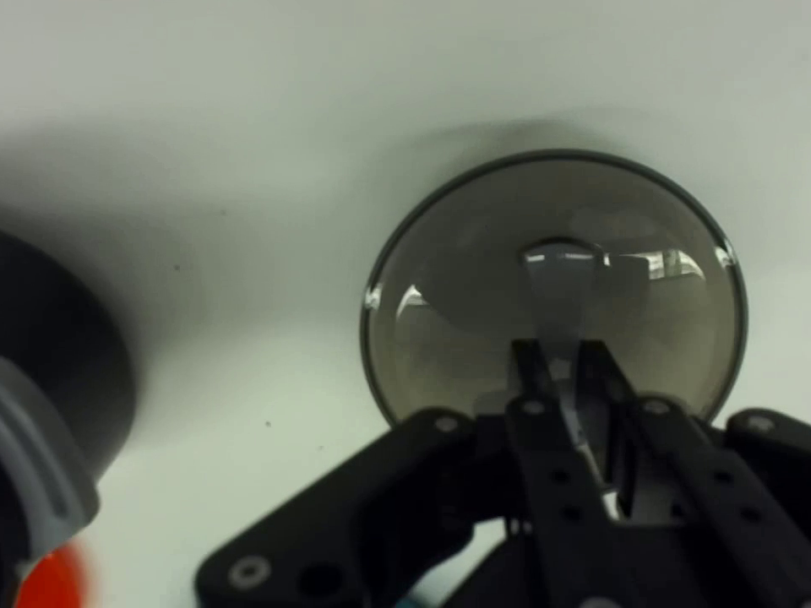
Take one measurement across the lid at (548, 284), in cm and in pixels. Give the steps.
True span ≈ 10.9 cm
Endpoints: (368, 286), (741, 283)
Span in the image = sqrt((741 - 368)^2 + (286 - 283)^2) = 373 px
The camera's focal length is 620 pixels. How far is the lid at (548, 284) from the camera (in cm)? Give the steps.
Distance from the camera = focal length * true span / span in the image = 620 * 10.9 / 373 = 18.1 cm
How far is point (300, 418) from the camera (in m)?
0.231
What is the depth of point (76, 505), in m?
0.152
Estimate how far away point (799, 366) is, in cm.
21.9
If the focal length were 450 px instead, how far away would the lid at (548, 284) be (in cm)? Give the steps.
Distance from the camera = focal length * true span / span in the image = 450 * 10.9 / 373 = 13.2 cm
